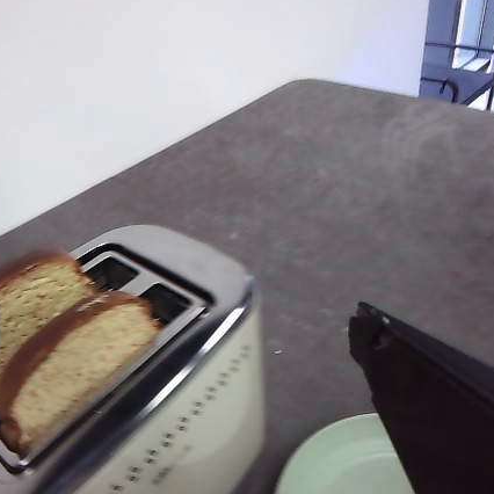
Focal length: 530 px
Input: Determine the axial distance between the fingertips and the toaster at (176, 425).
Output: Still 5.5 in.
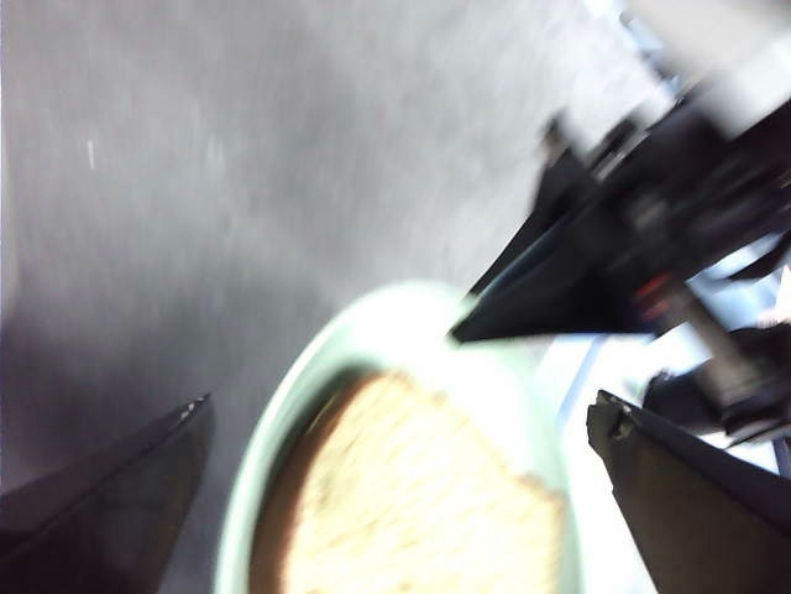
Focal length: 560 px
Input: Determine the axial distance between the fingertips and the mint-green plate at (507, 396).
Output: Still 4.2 in.
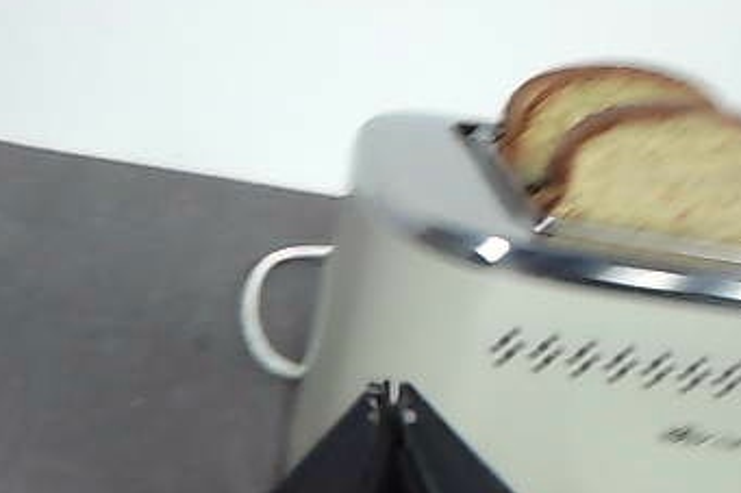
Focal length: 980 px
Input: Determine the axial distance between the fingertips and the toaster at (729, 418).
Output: Still 7.3 in.
